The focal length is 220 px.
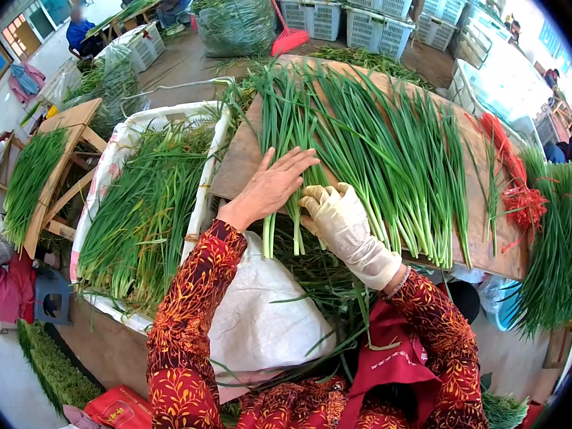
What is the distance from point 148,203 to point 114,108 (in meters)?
0.924

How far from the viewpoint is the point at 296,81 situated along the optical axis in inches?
17.69

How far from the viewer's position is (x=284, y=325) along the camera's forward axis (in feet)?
1.085

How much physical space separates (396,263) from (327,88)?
1.312 feet

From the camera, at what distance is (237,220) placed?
295 mm

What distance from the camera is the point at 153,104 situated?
115.8cm

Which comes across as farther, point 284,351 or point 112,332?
point 112,332

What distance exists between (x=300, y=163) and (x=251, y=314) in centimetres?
25.9

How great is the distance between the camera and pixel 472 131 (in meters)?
0.400

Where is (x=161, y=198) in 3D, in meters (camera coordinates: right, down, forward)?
(-0.355, -0.046, 0.556)

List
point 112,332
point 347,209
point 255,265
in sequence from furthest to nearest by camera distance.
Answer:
point 112,332 > point 255,265 > point 347,209

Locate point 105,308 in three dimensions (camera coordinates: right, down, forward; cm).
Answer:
(-48.2, 25.8, 40.0)

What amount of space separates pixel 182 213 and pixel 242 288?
0.963 feet

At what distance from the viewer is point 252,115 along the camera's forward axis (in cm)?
43.2

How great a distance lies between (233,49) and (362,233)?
1.482 meters

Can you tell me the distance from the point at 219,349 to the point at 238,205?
0.253 m

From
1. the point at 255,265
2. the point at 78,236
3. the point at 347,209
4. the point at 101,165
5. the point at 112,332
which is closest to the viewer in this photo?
the point at 347,209

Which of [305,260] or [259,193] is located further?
[305,260]

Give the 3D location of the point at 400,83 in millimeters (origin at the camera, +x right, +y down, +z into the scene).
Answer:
(316, -352, 455)

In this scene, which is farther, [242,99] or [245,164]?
[242,99]

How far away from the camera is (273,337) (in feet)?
1.026

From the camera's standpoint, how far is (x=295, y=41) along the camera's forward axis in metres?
1.202

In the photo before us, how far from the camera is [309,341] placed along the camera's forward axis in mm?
327
